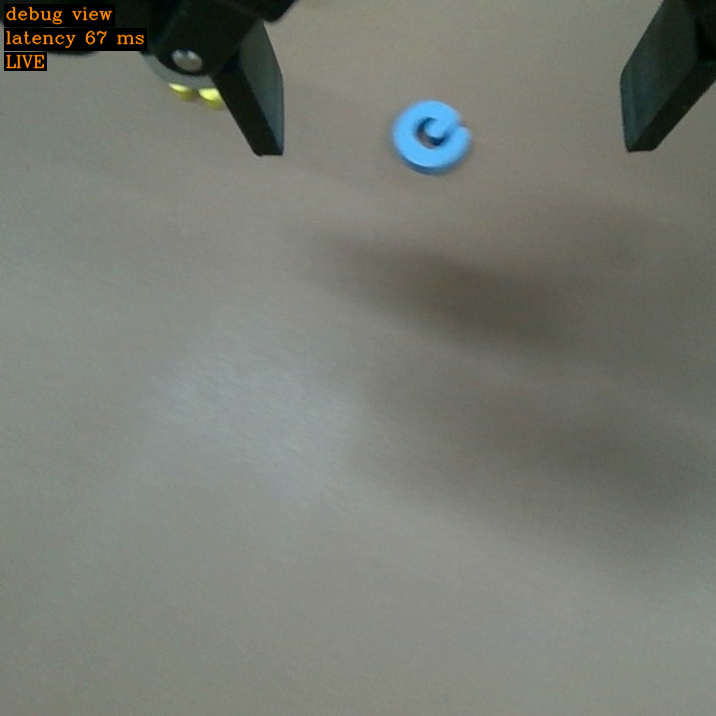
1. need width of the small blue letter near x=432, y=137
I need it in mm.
About 34 mm, judging by the image.
